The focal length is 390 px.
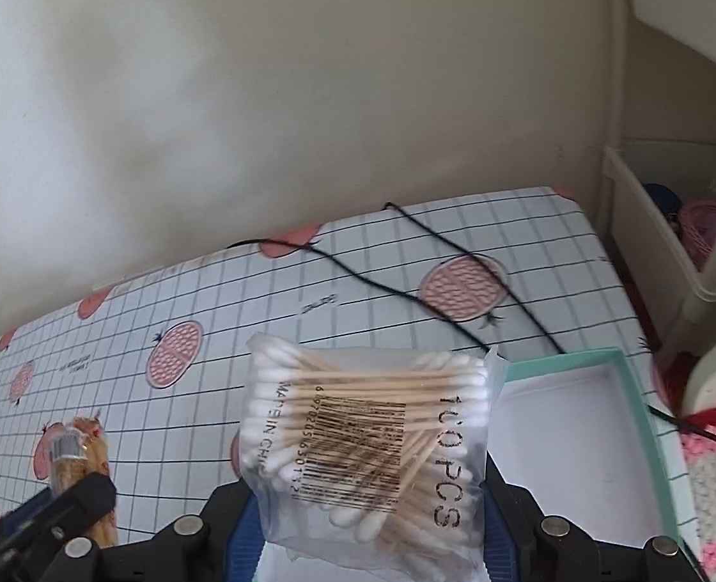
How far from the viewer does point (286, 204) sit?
457 millimetres

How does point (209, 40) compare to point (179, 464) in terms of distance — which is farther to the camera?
point (209, 40)

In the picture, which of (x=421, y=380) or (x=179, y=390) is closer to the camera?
(x=421, y=380)

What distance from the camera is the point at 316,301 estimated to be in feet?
1.057

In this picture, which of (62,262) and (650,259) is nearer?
(650,259)

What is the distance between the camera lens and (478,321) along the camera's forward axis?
0.269m

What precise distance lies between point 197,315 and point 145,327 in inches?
2.88

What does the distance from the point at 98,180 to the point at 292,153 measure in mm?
255

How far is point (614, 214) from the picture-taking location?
38.8 centimetres

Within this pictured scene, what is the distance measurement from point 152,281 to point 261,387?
0.374 m

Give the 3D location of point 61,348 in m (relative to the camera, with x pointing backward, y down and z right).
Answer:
(-0.408, 0.059, -0.393)

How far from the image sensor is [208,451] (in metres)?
0.259

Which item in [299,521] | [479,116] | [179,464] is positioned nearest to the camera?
[299,521]

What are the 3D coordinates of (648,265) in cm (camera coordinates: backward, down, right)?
(-31.3, -3.7, 28.6)

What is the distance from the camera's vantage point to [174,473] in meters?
0.254

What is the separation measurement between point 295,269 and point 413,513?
0.949ft

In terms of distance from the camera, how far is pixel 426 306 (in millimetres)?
284

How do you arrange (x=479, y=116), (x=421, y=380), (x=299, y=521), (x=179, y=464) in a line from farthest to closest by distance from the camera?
1. (x=479, y=116)
2. (x=179, y=464)
3. (x=421, y=380)
4. (x=299, y=521)

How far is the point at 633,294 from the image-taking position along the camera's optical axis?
0.367m

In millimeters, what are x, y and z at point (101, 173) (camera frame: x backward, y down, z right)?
(-401, -158, -317)

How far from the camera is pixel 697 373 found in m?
0.167

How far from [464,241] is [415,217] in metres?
0.055

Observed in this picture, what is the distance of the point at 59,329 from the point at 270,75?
430 mm
